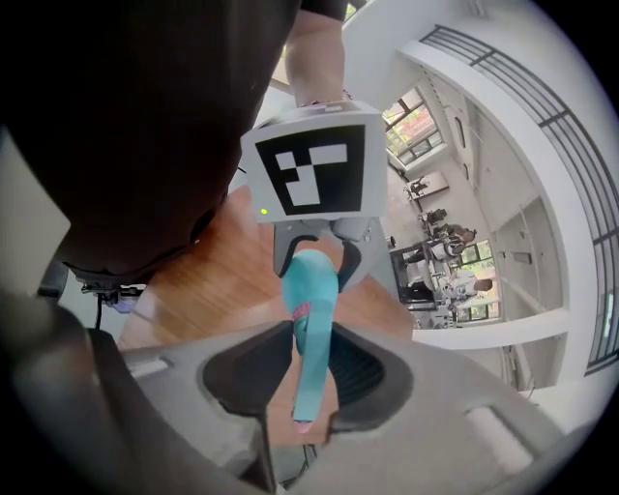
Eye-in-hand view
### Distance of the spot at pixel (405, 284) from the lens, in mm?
2125

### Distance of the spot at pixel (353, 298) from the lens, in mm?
443

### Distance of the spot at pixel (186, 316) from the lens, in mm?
211

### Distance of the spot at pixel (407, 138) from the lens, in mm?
3930

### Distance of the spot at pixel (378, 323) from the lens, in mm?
479

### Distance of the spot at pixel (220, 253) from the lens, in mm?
280

